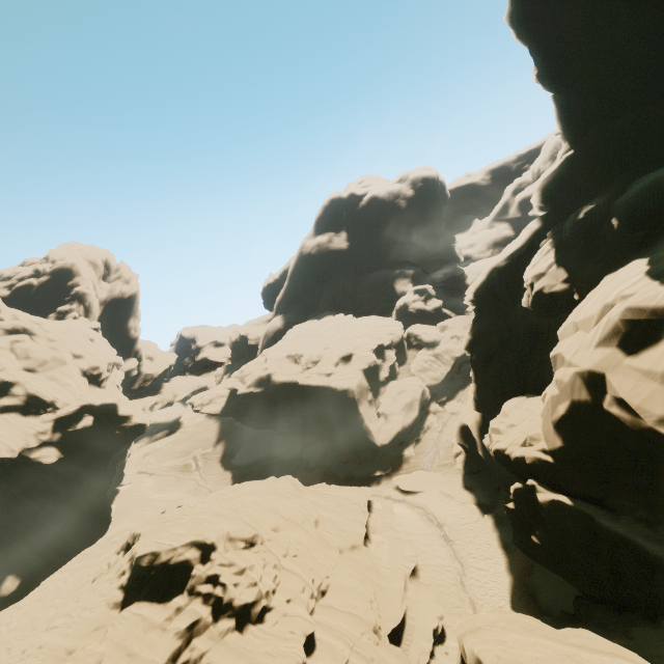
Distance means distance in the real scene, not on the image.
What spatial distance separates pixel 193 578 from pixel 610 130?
101 ft

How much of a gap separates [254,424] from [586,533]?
160 ft

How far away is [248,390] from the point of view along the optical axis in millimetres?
49656

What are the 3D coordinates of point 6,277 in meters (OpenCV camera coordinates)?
(-61.05, -10.22, 62.31)

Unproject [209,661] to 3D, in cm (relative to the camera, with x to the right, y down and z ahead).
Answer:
(-506, 1355, 1366)

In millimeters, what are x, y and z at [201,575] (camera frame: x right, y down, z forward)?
(-6091, 11381, 15531)

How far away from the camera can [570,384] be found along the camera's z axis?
1398 cm

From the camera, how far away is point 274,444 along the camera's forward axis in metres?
57.1

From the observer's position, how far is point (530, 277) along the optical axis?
66.7ft

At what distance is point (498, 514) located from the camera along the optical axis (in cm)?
2684

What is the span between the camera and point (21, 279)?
62625 millimetres

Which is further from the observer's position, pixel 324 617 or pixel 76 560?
pixel 76 560

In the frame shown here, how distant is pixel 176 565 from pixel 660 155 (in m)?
30.5

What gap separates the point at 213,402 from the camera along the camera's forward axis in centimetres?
5391

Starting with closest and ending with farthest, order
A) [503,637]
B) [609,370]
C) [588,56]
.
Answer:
[503,637] < [609,370] < [588,56]

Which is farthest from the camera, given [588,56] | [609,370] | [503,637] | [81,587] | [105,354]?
[105,354]

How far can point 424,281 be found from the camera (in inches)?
2781

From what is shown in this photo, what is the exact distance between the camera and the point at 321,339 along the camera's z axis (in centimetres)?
5734

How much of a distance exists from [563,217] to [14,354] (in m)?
64.2

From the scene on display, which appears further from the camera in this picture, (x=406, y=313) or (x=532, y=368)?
(x=406, y=313)

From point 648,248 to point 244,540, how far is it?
24.5 m

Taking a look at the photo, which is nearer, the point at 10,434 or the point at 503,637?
the point at 503,637

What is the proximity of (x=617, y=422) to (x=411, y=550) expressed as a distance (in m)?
18.9
